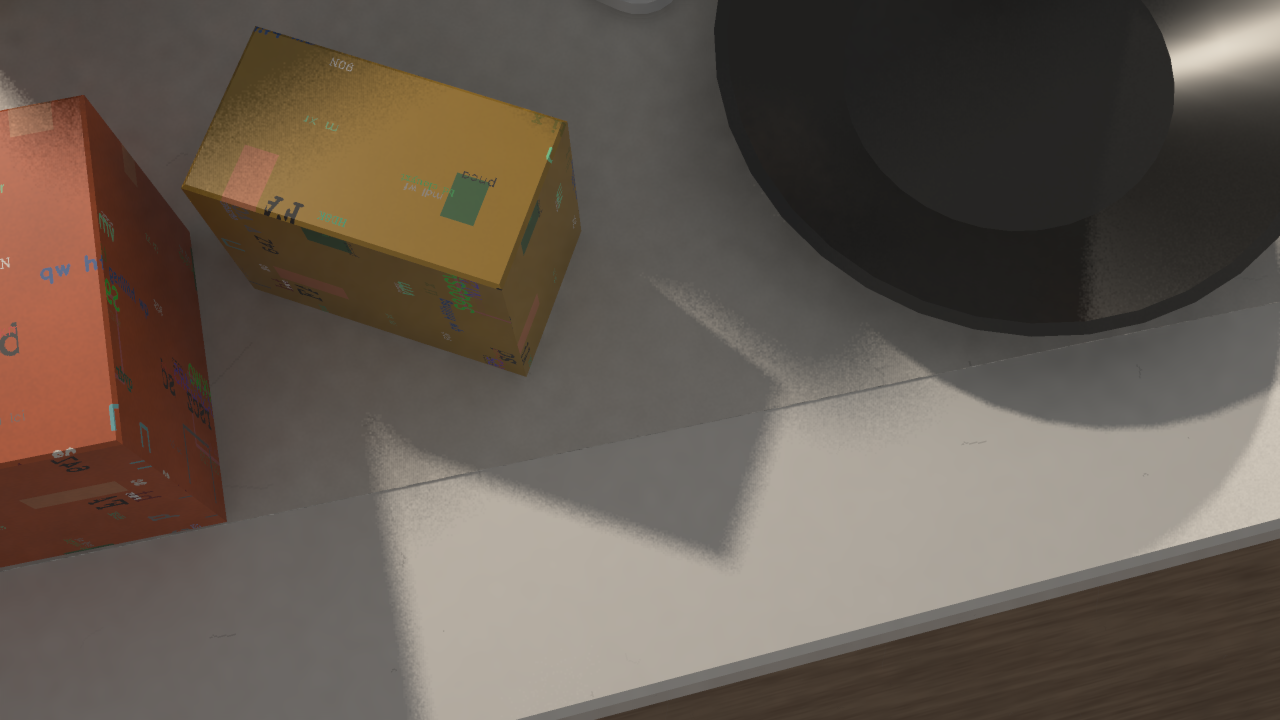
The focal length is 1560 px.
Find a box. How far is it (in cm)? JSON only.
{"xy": [390, 198], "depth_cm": 30.3}
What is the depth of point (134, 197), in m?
0.320
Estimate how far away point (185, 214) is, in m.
0.367
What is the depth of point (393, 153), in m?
0.306
